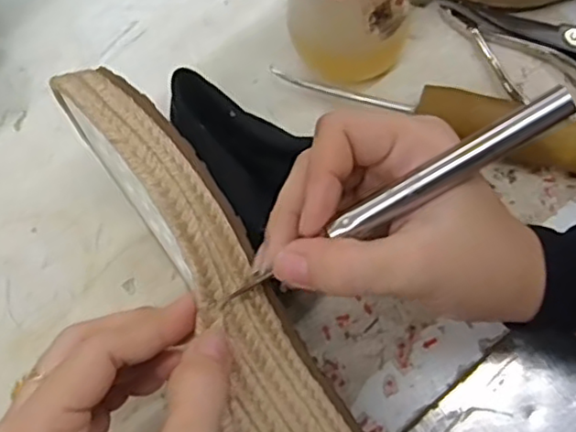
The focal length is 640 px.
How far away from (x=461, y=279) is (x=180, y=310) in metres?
0.106

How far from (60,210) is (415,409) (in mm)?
206

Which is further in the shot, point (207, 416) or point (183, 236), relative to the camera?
point (183, 236)

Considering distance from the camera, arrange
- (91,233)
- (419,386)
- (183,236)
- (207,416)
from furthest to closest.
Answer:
(91,233) > (419,386) > (183,236) > (207,416)

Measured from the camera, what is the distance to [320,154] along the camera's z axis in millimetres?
237

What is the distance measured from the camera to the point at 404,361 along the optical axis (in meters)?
0.302

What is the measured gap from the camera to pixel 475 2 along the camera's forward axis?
14.10 inches

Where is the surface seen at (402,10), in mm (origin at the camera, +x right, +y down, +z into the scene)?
(59, -104, 320)

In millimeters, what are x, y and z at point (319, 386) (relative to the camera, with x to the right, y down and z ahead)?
(14, 70, 267)

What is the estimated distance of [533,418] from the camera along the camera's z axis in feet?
1.000

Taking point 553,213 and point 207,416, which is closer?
point 207,416

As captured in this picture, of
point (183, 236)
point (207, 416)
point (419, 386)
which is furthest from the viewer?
point (419, 386)

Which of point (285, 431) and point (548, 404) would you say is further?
point (548, 404)

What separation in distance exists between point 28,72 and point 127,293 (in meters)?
0.148

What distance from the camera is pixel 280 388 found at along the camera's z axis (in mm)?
265

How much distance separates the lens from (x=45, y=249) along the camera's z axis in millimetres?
347

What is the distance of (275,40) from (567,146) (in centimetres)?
17.2

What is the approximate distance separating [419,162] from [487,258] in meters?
0.045

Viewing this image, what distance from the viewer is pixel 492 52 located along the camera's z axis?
1.168 feet

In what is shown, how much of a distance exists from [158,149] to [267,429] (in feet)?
0.384

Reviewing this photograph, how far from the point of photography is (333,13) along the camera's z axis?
306 millimetres

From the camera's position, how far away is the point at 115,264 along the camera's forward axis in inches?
13.34

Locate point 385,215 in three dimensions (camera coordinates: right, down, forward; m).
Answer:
(0.037, 0.000, 0.235)
